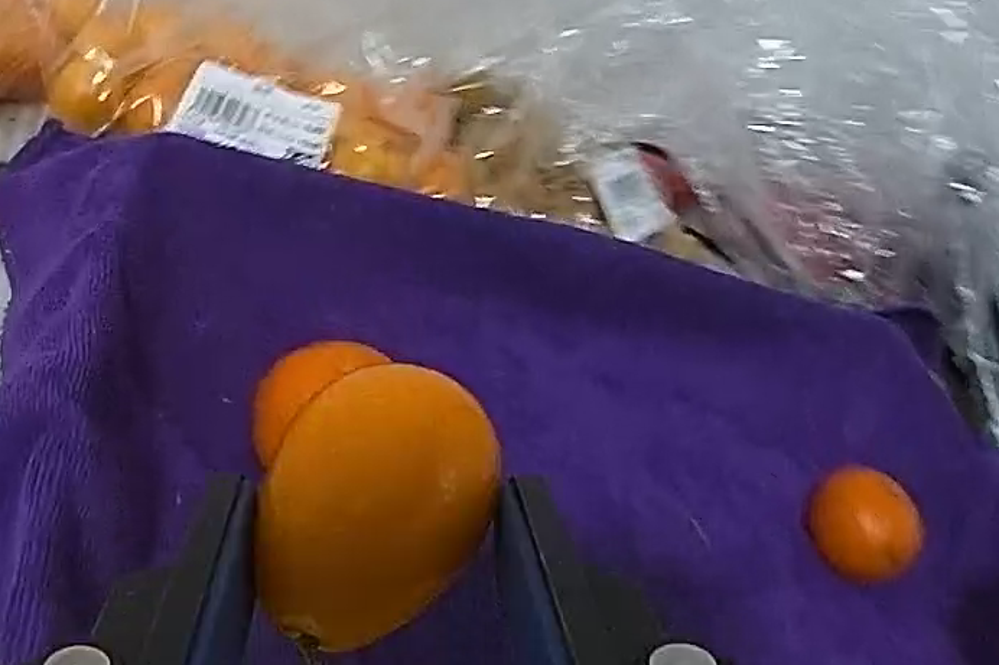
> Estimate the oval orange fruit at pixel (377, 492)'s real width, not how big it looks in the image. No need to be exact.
3 cm
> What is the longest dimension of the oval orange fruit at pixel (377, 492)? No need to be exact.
4 cm
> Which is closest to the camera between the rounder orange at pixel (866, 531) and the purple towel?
the rounder orange
